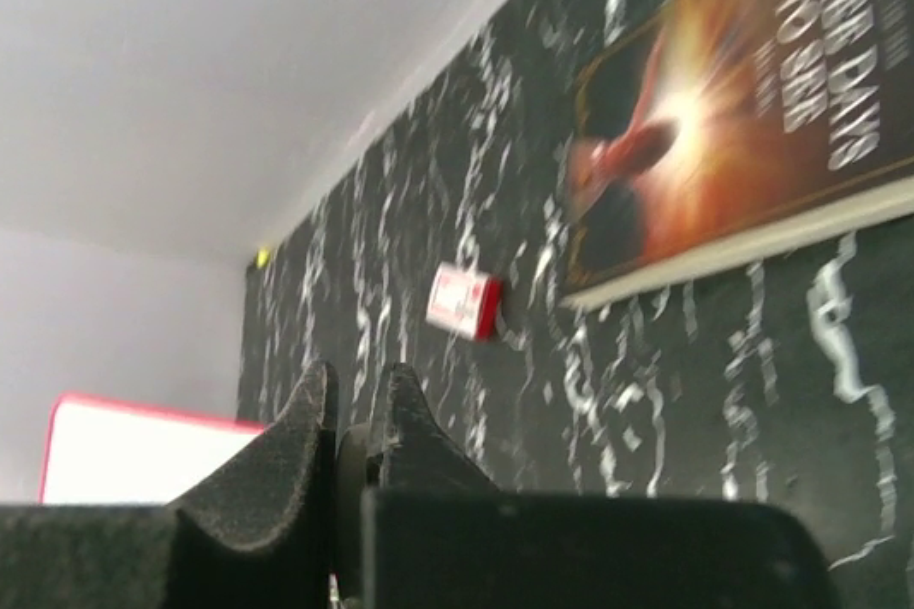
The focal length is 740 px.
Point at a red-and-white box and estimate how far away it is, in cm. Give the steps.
Position in the image: (462, 288)
Endpoints: (457, 332), (471, 271)
Apparent span = sqrt((471 - 457)**2 + (332 - 271)**2) = 63 px
Real span ~ 4.2 cm
Depth = focal length * real span / apparent span = 740 * 4.2 / 63 = 49.3 cm
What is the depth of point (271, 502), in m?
0.079
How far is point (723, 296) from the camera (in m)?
0.322
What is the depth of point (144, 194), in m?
0.875
